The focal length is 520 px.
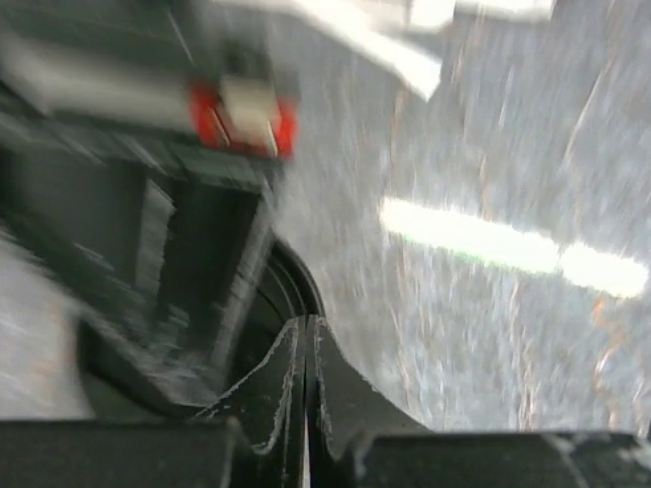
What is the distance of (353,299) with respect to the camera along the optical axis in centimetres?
26.7

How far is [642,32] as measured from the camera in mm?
283

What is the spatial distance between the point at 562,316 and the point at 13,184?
0.825 feet

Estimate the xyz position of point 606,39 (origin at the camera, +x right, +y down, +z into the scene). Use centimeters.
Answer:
(15.0, -10.9, 28.3)

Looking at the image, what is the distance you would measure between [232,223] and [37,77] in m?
0.047

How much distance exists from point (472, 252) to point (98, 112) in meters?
0.214

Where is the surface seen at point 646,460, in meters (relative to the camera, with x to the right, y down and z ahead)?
(0.021, 0.014, 0.033)

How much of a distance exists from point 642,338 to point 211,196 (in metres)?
0.249

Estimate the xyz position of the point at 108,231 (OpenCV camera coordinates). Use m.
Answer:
(-0.047, -0.003, 0.112)

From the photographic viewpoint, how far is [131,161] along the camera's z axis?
0.105 meters

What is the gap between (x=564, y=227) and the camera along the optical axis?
0.272 m

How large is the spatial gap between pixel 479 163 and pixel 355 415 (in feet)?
0.723

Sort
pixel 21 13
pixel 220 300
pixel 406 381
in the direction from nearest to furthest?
pixel 21 13, pixel 220 300, pixel 406 381

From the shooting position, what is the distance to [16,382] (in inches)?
10.28

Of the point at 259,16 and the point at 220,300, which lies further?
the point at 259,16

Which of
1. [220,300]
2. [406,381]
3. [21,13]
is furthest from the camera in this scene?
[406,381]

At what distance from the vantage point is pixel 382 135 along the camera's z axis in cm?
27.6

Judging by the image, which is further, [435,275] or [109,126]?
[435,275]

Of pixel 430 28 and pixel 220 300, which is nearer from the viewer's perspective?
pixel 220 300

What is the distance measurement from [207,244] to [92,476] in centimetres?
8.9

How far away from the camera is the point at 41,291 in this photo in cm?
26.7

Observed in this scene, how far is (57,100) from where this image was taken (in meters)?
0.089

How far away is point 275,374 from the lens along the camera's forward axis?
0.099m
